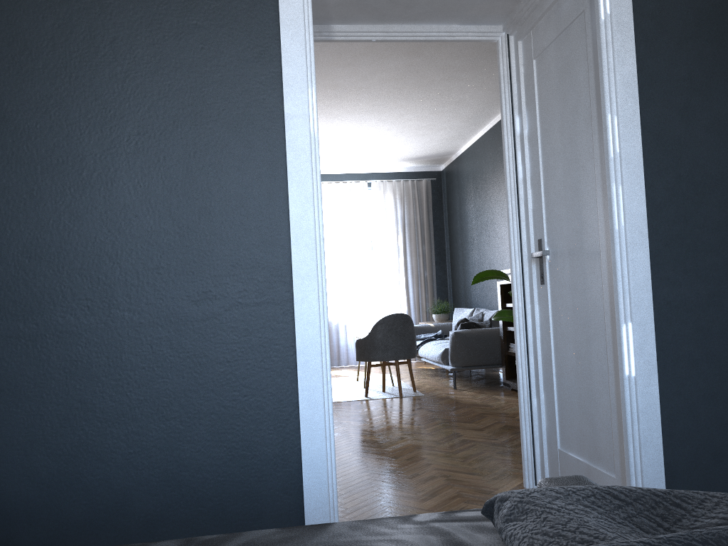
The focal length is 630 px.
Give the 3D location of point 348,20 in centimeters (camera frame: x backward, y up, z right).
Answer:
(-291, 121, -7)

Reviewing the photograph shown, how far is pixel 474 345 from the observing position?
20.9 feet

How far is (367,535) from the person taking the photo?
92 cm

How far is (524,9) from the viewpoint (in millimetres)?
2812

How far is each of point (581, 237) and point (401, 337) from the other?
3698 millimetres

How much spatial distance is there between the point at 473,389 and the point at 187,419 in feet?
15.5

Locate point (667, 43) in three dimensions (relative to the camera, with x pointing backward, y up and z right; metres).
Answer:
(-2.15, 0.82, 1.04)

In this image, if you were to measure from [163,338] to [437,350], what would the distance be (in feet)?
17.3

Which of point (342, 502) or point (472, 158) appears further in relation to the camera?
point (472, 158)

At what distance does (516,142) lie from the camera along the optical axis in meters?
3.02

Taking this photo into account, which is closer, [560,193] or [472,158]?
[560,193]

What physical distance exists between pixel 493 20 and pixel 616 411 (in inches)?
73.7

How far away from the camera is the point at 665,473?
6.86 feet

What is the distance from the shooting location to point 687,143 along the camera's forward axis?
215 cm

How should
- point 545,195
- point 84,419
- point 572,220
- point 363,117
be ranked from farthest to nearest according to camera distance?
point 363,117, point 545,195, point 572,220, point 84,419

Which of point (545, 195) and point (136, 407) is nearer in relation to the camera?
point (136, 407)

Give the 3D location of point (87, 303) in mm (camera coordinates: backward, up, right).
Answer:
(-1882, -62, -827)

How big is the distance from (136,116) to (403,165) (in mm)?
7927

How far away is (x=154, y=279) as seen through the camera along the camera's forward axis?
6.26ft

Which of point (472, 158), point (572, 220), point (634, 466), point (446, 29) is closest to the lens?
point (634, 466)

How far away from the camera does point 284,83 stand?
1.95 m

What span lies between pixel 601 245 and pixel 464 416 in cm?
284

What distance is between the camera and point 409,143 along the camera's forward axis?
8.35 meters
